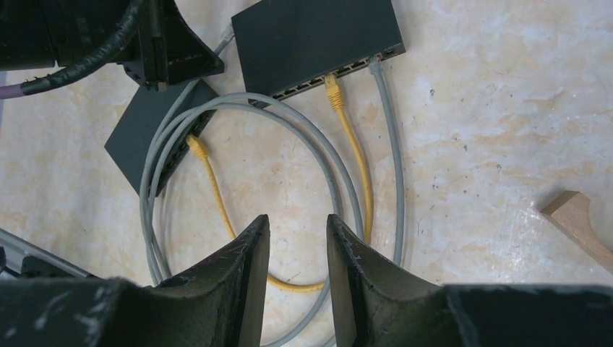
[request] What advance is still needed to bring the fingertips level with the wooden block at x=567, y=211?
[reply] 3.9 centimetres
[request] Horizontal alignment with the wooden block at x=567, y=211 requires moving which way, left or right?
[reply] right
